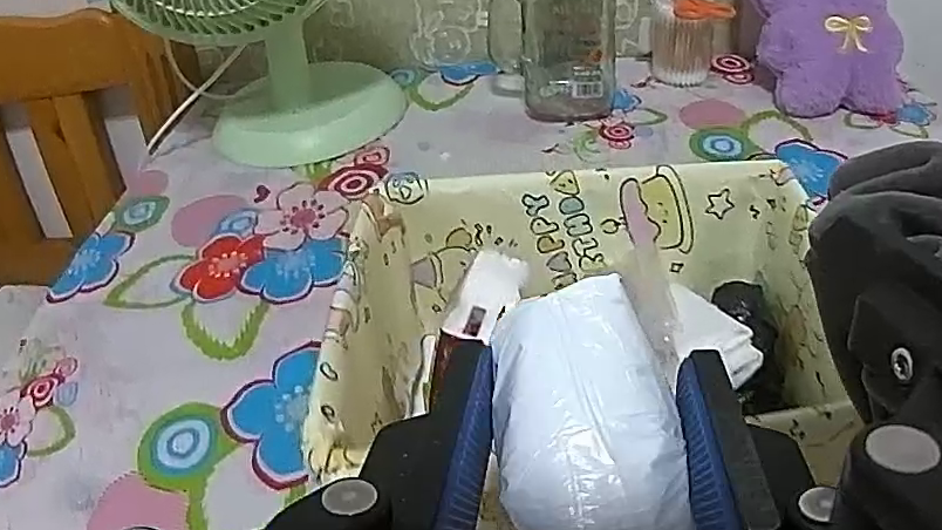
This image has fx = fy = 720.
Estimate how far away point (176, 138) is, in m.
0.57
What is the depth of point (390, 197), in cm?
31.2
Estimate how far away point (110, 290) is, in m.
0.40
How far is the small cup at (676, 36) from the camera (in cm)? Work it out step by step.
True span: about 6.8 cm
Endpoints: (651, 30), (723, 48)
Apparent span = sqrt((723 - 651)^2 + (48 - 30)^2) = 74 px
Depth = focal length * true span / apparent span = 720 * 6.8 / 74 = 66.2 cm
